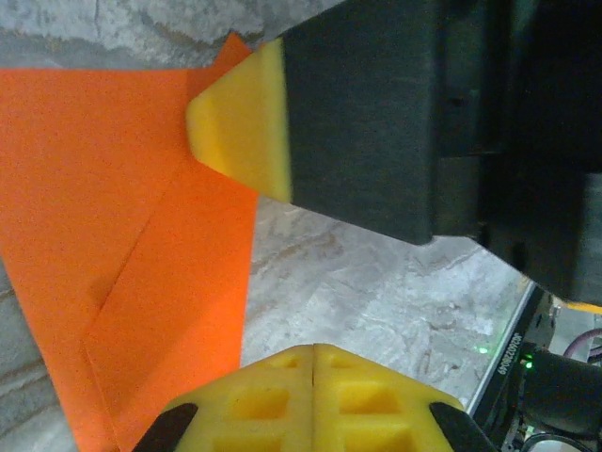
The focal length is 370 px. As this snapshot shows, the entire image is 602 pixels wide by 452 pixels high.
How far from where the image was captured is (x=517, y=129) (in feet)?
0.266

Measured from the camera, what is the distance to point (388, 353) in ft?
0.616

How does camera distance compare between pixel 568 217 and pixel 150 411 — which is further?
pixel 150 411

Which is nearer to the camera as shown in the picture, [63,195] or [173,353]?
[63,195]

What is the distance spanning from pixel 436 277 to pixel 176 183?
0.165m

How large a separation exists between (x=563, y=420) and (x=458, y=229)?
0.275 m

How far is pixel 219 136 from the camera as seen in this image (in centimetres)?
9.2

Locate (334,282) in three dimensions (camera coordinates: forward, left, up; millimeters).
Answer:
(156, -12, -23)

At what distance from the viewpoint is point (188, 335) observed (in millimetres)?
112

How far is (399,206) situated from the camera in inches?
3.17

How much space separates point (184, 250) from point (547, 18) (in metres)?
0.104

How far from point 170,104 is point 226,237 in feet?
0.140

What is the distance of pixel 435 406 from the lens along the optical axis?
2.42 inches

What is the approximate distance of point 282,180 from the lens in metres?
0.083

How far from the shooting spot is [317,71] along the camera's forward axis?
75mm

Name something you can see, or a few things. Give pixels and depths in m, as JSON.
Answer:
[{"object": "paper", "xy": [114, 236], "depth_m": 0.096}]

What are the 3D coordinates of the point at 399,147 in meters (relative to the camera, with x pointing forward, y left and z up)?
(0.077, -0.019, 0.016)

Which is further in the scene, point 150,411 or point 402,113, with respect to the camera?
point 150,411
